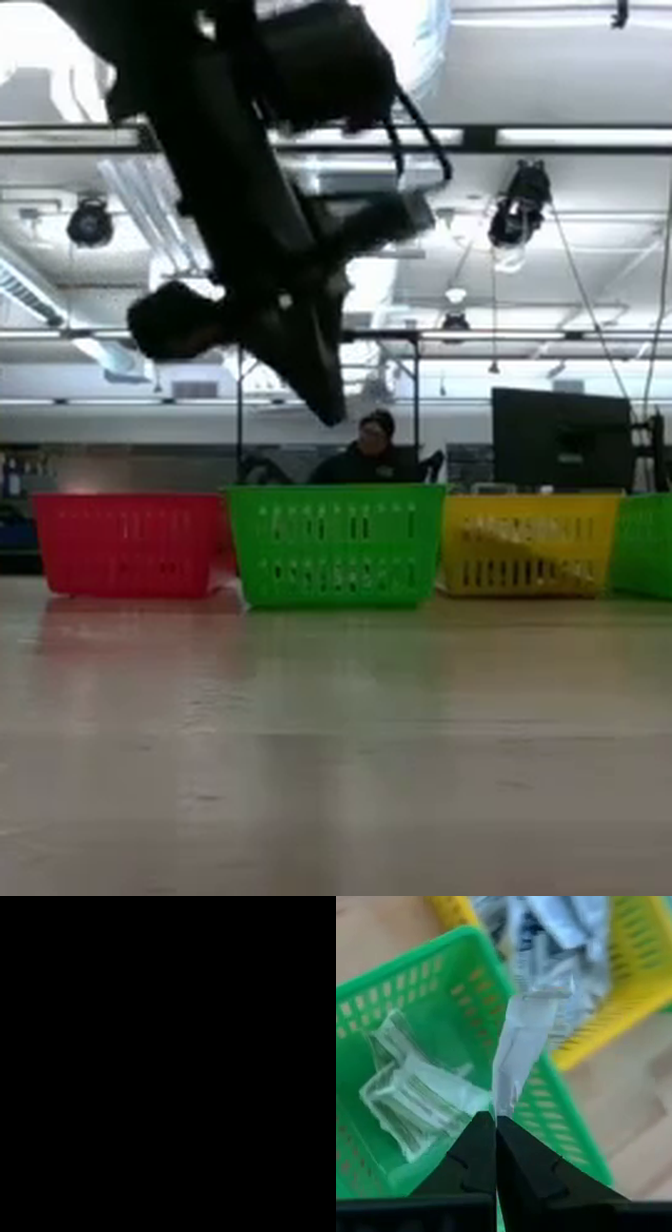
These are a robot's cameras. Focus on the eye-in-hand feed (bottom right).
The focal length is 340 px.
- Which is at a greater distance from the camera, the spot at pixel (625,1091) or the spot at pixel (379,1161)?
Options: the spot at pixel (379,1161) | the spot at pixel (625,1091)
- the spot at pixel (625,1091)
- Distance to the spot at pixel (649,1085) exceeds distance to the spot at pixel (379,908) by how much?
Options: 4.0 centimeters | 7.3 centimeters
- 7.3 centimeters
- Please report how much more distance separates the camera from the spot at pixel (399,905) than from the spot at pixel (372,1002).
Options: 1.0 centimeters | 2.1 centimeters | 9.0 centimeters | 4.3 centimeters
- 4.3 centimeters
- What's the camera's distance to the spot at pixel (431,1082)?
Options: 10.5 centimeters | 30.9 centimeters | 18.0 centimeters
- 18.0 centimeters
